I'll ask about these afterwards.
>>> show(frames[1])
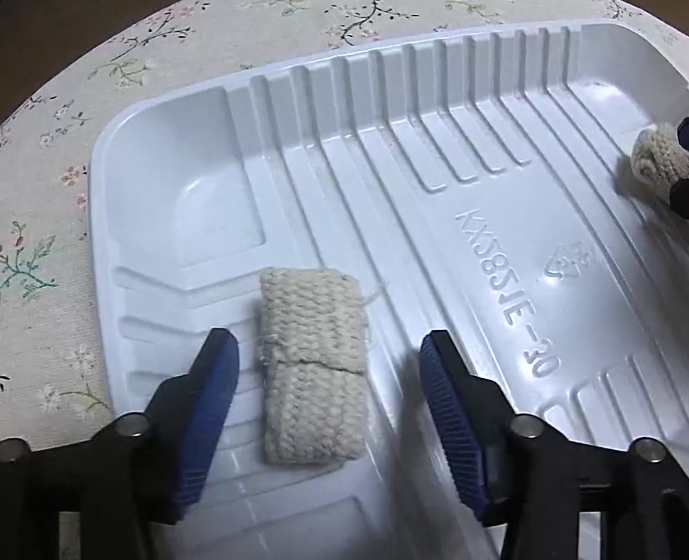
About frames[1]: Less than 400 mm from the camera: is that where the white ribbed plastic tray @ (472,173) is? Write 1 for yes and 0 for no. 1
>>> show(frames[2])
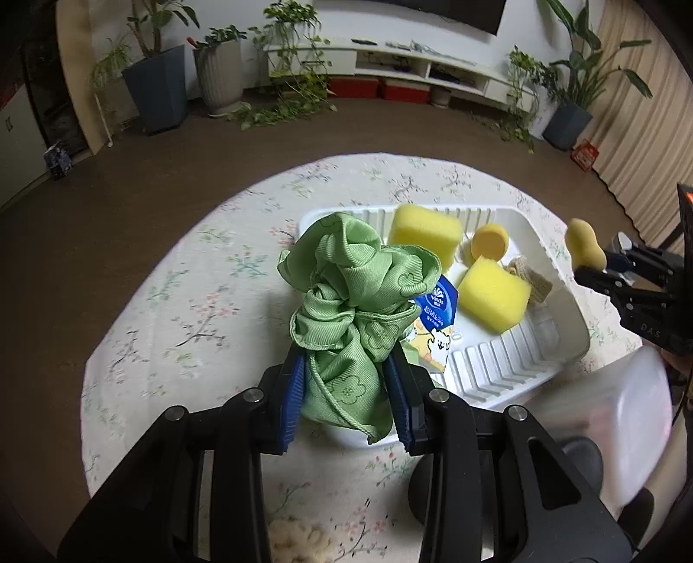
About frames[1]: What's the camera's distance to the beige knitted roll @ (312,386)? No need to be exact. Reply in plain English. The estimated depth of the beige knitted roll @ (312,386) from the camera is 116 mm.
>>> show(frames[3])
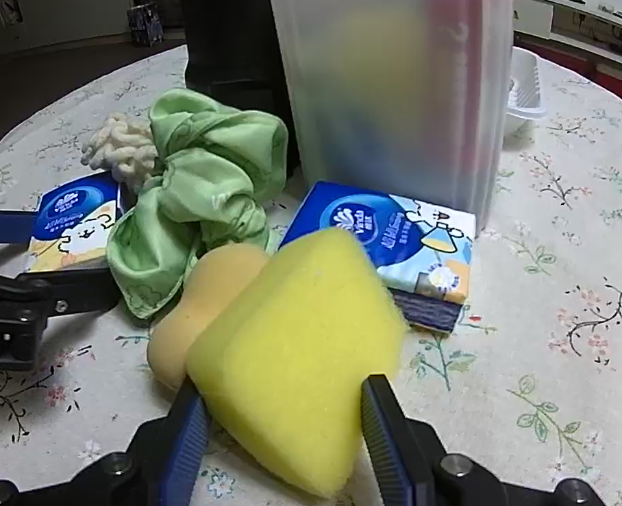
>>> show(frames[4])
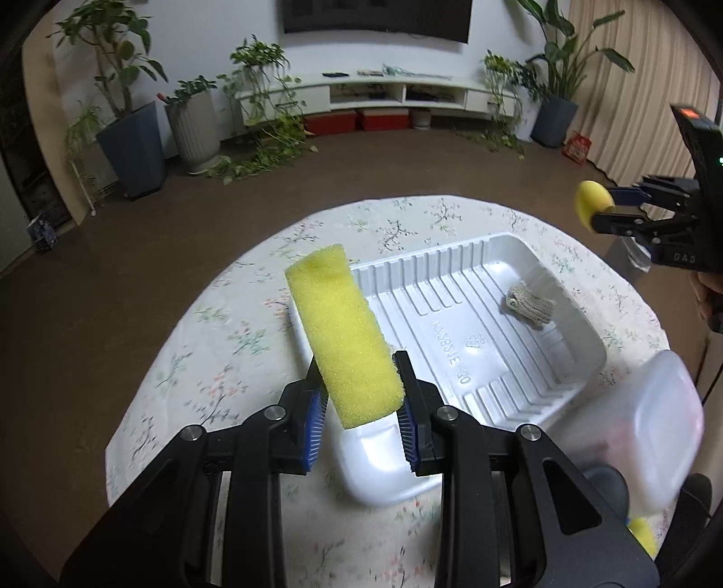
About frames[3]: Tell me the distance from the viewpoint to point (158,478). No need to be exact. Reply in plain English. The z-distance from the camera to point (158,478) is 70 mm.
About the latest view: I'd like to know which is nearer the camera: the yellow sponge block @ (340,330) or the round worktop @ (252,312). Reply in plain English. Between the yellow sponge block @ (340,330) and the round worktop @ (252,312), the one that comes first in depth is the yellow sponge block.
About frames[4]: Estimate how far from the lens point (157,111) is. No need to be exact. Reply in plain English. The distance from the camera to point (157,111) comes out to 1112 mm.
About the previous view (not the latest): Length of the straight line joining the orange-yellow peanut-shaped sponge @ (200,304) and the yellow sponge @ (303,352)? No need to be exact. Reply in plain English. The estimated distance from the yellow sponge @ (303,352) to the orange-yellow peanut-shaped sponge @ (200,304) is 39 mm.
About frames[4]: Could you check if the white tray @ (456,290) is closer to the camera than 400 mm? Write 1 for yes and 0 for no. 1
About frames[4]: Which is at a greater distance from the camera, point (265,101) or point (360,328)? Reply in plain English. Between point (265,101) and point (360,328), the object deeper in the scene is point (265,101).
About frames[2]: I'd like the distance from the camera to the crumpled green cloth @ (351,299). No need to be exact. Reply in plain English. From where the picture was taken, the crumpled green cloth @ (351,299) is about 98 mm away.
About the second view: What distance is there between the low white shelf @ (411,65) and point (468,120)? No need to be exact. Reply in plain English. The segment joining the low white shelf @ (411,65) and point (468,120) has a length of 572 mm.
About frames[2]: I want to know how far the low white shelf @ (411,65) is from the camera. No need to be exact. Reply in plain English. Seen from the camera, the low white shelf @ (411,65) lies at a depth of 1389 mm.
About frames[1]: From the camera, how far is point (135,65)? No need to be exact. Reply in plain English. From where the picture was taken, point (135,65) is about 194 mm away.
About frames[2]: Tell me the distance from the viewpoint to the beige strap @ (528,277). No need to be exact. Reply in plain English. As far as I can tell, the beige strap @ (528,277) is 229 mm from the camera.
